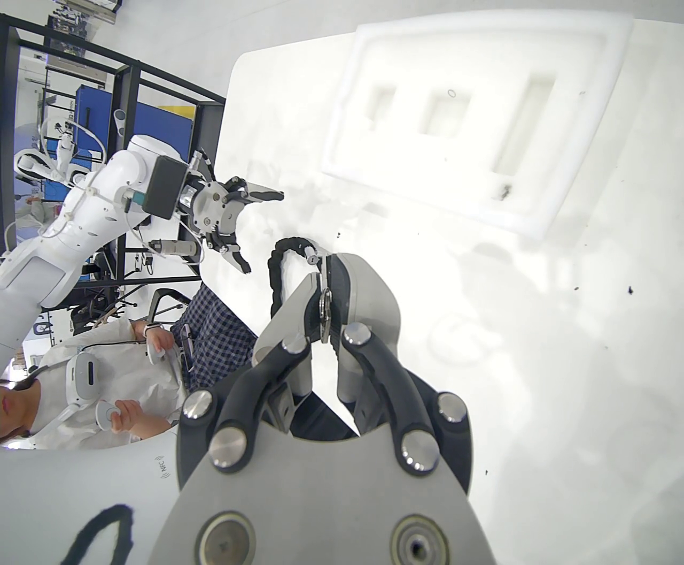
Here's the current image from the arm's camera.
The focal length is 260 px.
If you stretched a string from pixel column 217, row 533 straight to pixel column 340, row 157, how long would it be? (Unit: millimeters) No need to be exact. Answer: about 399 millimeters
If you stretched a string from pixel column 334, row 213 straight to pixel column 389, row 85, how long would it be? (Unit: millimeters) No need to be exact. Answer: about 196 millimeters
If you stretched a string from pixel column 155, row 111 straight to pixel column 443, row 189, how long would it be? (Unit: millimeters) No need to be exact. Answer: about 2215 millimeters
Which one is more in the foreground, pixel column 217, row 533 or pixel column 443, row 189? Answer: pixel column 217, row 533
